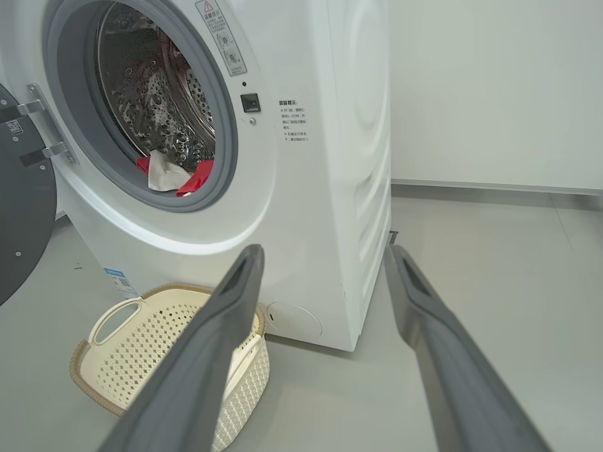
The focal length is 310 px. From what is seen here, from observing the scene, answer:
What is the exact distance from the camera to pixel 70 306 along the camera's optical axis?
34.17 inches

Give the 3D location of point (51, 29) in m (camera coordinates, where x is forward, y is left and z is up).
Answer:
(0.436, 0.344, 0.270)

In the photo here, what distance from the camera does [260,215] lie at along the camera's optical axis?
0.464 meters

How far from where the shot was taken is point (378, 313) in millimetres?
663

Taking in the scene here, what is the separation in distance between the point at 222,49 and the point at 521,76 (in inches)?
28.80

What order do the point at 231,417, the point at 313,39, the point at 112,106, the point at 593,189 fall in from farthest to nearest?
the point at 593,189 → the point at 112,106 → the point at 231,417 → the point at 313,39

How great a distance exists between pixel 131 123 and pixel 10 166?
0.662 ft

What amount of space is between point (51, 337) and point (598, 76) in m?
1.459

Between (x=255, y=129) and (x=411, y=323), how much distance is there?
369mm

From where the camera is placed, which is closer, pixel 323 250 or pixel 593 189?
pixel 323 250

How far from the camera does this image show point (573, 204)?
888mm

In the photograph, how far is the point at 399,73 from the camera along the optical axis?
83.6cm

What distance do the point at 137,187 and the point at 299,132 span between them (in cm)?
36.2

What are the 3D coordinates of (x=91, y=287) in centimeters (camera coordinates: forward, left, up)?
(93.5, 64.2, -18.9)

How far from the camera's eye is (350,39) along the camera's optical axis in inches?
16.60

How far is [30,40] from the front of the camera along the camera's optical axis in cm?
46.1

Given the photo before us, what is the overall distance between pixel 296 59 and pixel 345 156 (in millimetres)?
145

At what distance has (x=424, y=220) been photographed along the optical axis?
0.953 metres

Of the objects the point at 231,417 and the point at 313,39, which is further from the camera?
the point at 231,417

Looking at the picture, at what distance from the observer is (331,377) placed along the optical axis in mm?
547

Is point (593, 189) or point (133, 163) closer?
point (133, 163)

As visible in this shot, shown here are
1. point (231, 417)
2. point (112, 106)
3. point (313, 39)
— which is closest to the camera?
point (313, 39)

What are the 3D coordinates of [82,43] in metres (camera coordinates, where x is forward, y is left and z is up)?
(0.477, 0.328, 0.273)
